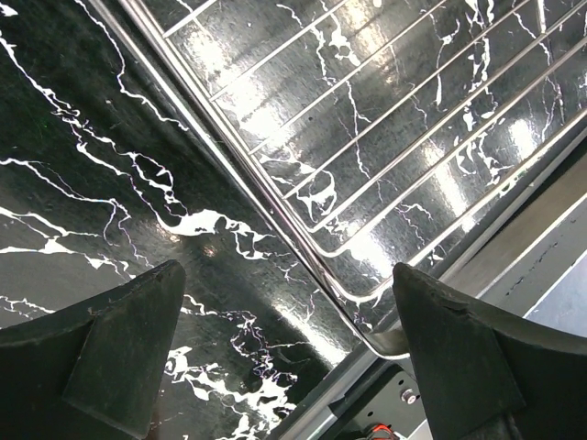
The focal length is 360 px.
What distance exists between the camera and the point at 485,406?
0.264 ft

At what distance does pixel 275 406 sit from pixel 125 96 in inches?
9.64

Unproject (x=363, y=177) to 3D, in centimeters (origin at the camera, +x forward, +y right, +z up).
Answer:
(23.6, 4.5, 3.0)

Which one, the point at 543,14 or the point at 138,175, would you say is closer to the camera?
the point at 138,175

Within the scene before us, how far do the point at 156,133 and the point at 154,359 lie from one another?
109mm

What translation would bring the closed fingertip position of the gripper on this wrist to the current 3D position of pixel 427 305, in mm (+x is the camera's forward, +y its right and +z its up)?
(-36, 44, -7)

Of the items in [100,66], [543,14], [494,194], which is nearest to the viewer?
[100,66]

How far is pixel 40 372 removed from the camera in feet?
0.206

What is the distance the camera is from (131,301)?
9.8 centimetres

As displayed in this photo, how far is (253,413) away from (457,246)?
0.216m

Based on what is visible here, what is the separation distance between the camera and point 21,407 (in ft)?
0.199

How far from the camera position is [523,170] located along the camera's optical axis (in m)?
0.303

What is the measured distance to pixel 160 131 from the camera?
0.575 ft

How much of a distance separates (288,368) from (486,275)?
19.8 cm

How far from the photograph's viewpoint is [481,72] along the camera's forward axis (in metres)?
0.246

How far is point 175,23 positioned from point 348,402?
1.061 feet

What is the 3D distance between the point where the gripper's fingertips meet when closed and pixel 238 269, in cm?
8.1

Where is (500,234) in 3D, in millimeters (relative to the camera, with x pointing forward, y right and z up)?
(326, 189, -10)

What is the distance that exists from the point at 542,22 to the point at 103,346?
32.7cm

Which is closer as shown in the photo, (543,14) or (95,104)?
(95,104)

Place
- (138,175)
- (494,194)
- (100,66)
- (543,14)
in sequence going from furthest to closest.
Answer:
(494,194) → (543,14) → (138,175) → (100,66)

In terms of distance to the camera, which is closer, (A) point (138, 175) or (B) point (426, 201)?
(A) point (138, 175)

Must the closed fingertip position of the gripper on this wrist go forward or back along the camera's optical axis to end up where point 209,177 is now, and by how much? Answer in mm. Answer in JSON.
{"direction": "forward", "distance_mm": 44}

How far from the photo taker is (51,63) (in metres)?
0.148

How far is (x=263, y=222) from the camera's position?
217 millimetres

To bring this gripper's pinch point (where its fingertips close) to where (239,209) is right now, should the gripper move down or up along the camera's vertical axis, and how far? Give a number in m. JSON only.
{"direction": "up", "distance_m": 0.027}

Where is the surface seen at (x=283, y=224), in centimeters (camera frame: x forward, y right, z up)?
(22.4, -0.7, 0.0)
